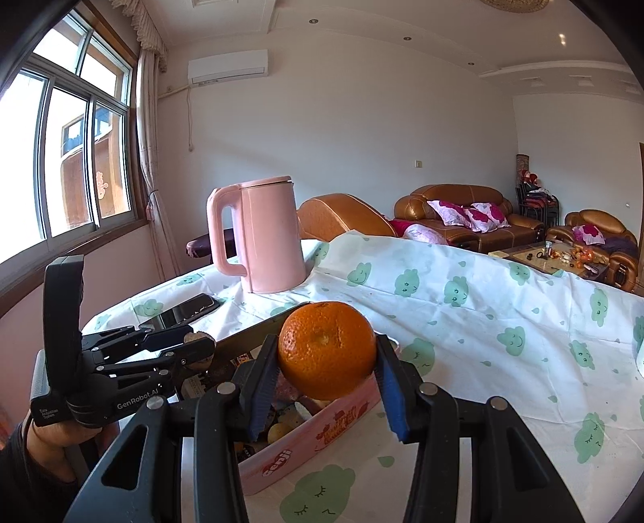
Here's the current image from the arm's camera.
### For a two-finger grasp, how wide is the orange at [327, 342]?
Approximately 4.2 cm.

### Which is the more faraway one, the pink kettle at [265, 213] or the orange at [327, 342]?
It's the pink kettle.

